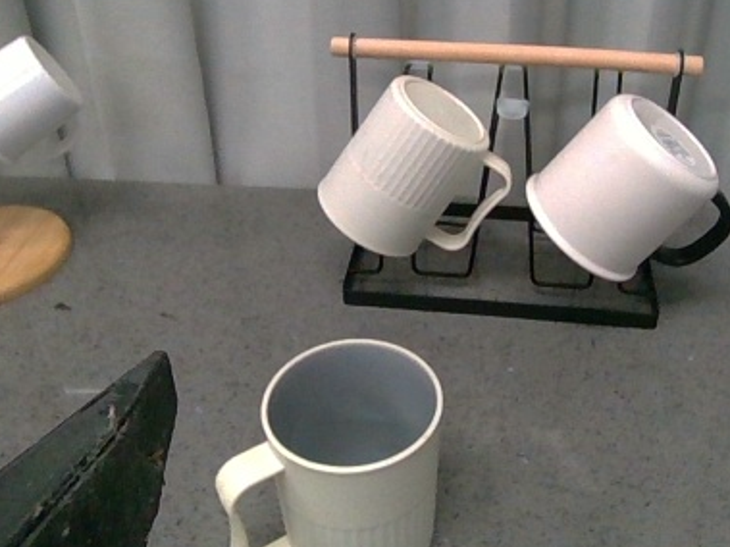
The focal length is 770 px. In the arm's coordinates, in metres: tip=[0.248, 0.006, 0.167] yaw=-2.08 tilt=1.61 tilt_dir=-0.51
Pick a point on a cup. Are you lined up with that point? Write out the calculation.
Cup: pixel (353, 470)
Where the gripper would land if lowered straight down: below the image
Error right in the image ≈ -0.038 m
Error up in the image ≈ 0.152 m
Image right, in the arm's axes = (cos(yaw), sin(yaw)) = (cos(-2.08), sin(-2.08)) = (-0.487, -0.873)
Image up, in the arm's axes = (-sin(yaw), cos(yaw)) = (0.873, -0.487)
Move = error right × image right + error up × image up = -0.038 × (-0.487, -0.873) + 0.152 × (0.873, -0.487) = (0.151, -0.041) m
New position = tip + move = (0.248, 0.006) + (0.151, -0.041) = (0.399, -0.035) m
Distance to move = √(0.151² + (-0.041)²) = 0.156 m
Lined up (within 0.02 m)? 0.156 ≥ 0.02, so no
